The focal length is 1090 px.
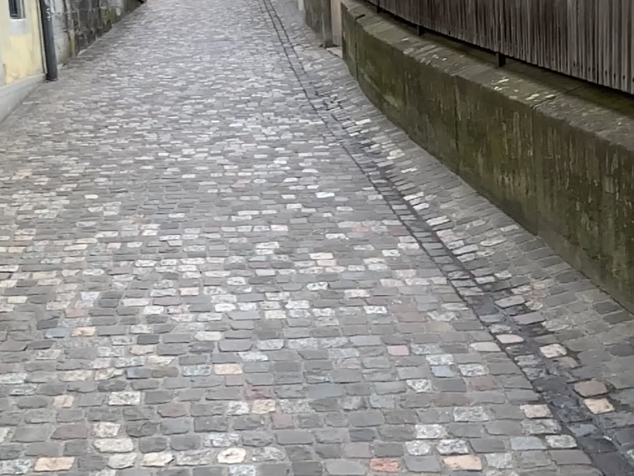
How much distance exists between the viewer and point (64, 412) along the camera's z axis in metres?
3.31

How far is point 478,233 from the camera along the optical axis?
16.8 feet

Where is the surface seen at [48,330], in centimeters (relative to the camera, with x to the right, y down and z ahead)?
(-99, 35, 398)

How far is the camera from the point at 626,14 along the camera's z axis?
12.9 feet

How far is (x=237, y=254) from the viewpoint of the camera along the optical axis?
16.1 feet

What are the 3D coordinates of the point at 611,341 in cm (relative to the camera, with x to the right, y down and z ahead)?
(96, 34, 374)

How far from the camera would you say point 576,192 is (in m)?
4.32

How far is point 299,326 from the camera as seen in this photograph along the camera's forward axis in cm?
402

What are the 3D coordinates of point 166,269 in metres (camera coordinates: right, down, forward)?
(-0.65, 0.14, 4.71)

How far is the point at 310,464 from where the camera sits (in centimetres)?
300

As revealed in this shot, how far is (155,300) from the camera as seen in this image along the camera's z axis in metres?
4.31

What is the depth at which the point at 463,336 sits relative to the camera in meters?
3.88
